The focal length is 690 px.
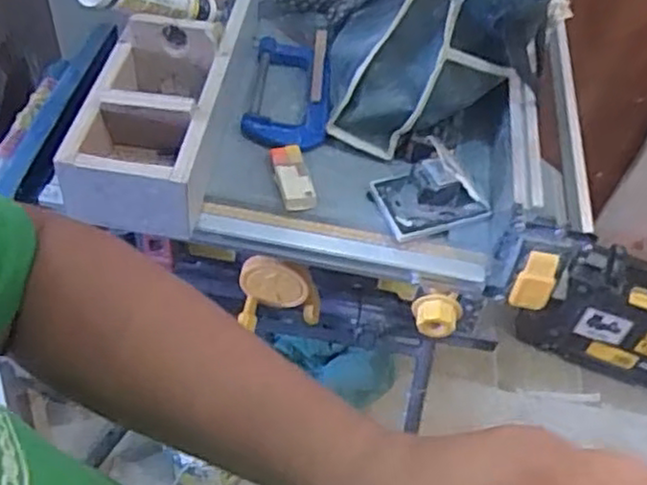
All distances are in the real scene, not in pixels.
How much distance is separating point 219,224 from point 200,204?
33 millimetres

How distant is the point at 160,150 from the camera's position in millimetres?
802

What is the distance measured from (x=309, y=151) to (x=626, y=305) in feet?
3.06

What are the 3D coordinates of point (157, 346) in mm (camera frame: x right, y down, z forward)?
(-82, 51, 335)

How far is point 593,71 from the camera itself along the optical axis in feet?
4.40

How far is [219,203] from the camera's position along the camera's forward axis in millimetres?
795

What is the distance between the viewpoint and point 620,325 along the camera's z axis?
152.4cm

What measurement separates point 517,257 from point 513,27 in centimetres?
25.0

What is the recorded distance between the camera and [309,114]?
0.88 metres

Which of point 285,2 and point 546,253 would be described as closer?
point 546,253

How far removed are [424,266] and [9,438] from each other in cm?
55.6

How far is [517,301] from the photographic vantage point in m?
0.74

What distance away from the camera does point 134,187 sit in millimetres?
697

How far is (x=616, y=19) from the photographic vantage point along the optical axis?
125.6 centimetres

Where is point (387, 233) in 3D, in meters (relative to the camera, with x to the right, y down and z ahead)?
(0.072, -0.011, 0.788)

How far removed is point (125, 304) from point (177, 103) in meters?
0.42

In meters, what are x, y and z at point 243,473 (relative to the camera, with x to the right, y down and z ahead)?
(-0.040, 0.114, 0.341)

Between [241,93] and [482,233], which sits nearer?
[482,233]

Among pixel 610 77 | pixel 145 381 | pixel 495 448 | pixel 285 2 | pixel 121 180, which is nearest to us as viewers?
pixel 495 448

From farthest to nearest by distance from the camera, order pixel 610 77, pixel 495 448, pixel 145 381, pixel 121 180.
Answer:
pixel 610 77 > pixel 121 180 > pixel 145 381 > pixel 495 448

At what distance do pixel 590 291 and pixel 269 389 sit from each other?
1.32 meters

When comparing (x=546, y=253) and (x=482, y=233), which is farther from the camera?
(x=482, y=233)

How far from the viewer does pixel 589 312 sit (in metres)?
1.54
